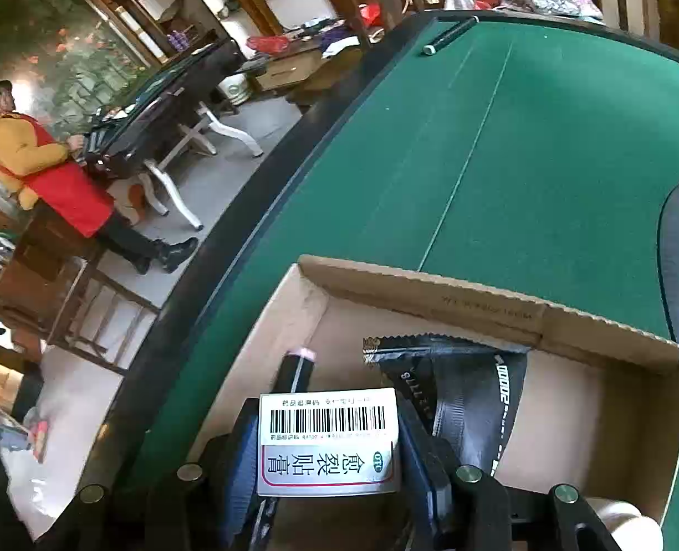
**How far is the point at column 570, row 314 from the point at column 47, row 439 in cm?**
About 274.3cm, straight-line.

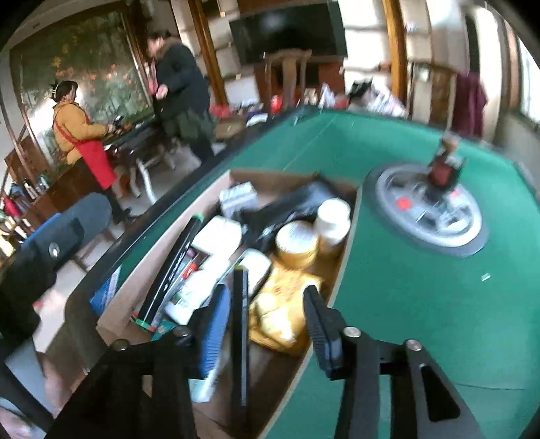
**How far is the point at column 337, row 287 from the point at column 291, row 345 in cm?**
About 5.9cm, straight-line.

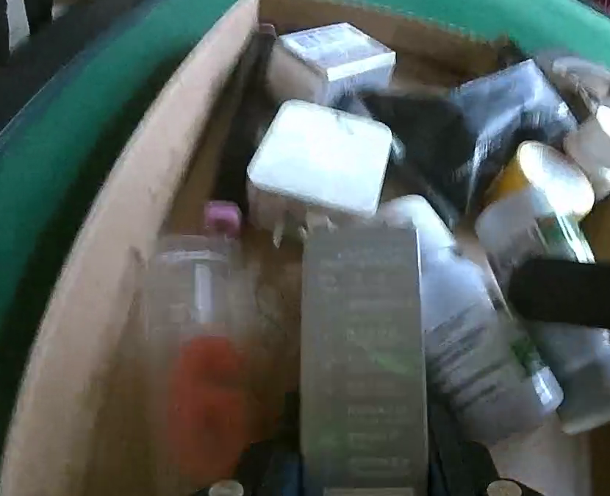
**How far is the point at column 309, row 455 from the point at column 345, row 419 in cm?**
About 1.2cm, straight-line.

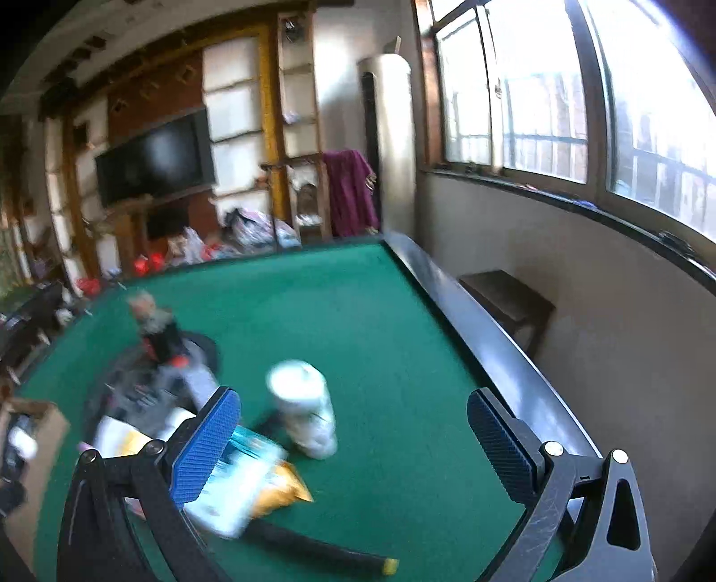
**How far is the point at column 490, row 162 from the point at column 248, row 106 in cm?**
About 178.6cm, straight-line.

